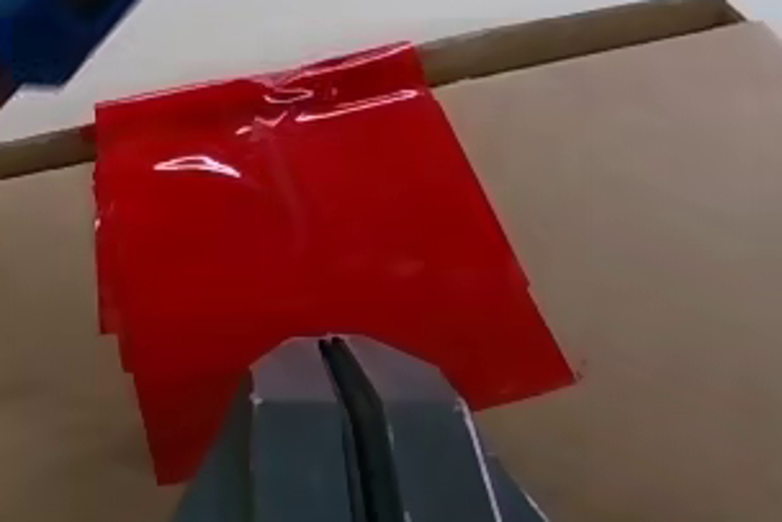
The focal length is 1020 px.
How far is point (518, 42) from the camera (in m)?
0.156
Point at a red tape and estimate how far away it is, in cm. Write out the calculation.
Pixel: (315, 240)
Edges: (100, 302), (492, 208)
Size in the image = sqrt((492 - 100)**2 + (302 - 208)**2) = 403 px
True size ~ 4.9 cm
Distance = focal length * true size / size in the image = 1020 * 4.9 / 403 = 12.4 cm
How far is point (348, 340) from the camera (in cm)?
8.7
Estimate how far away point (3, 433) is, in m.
0.108
